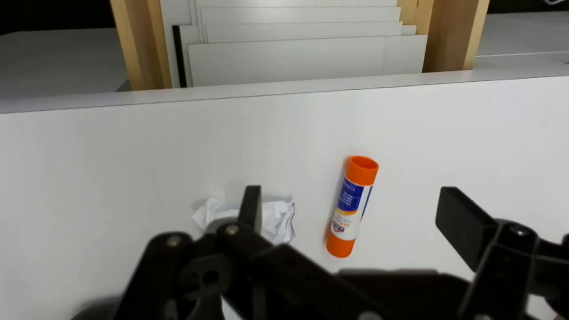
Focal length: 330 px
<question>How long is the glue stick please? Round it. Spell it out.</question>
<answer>ten centimetres</answer>
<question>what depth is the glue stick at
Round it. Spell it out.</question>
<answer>twenty-eight centimetres</answer>
